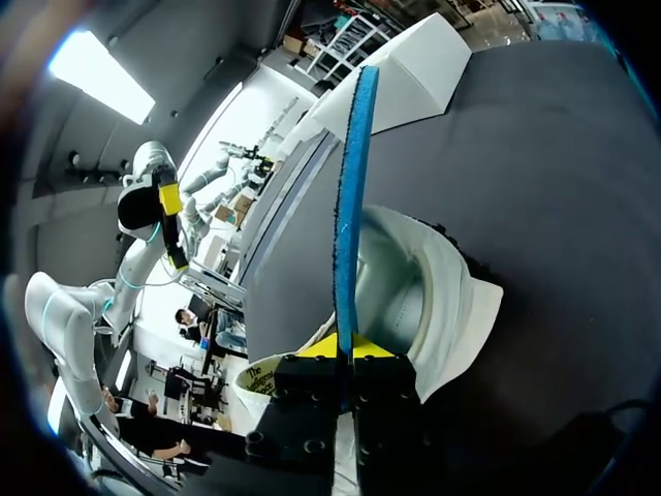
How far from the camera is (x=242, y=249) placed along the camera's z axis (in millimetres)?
1547

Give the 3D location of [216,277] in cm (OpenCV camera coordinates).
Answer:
(-125.2, 22.2, 182.3)

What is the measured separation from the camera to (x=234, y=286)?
6.206ft

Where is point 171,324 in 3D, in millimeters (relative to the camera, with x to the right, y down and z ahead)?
(-4177, 1693, 3760)

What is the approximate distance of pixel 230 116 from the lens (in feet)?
11.06

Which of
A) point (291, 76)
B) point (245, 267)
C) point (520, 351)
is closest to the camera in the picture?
point (520, 351)

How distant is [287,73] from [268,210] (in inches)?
167.96

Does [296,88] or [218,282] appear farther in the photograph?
[296,88]

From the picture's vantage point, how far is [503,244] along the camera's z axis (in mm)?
152

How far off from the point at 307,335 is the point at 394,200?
0.816 ft

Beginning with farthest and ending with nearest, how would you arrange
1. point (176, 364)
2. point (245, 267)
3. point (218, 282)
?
1. point (176, 364)
2. point (218, 282)
3. point (245, 267)

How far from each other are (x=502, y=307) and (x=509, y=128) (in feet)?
0.70

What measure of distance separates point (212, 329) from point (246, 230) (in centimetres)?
93.6

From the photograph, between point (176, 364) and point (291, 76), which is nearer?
point (291, 76)

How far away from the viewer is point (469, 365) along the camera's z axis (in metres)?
0.13

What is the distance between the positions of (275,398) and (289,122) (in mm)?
4769

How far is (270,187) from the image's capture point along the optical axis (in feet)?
6.14

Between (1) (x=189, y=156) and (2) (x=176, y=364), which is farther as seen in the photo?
(2) (x=176, y=364)

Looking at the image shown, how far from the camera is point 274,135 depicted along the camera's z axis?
326.5 cm

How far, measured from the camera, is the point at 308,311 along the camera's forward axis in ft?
1.18

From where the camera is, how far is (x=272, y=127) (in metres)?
3.14

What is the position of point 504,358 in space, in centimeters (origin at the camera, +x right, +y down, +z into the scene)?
(11.5, 7.6, 11.3)

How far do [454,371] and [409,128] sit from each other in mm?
407
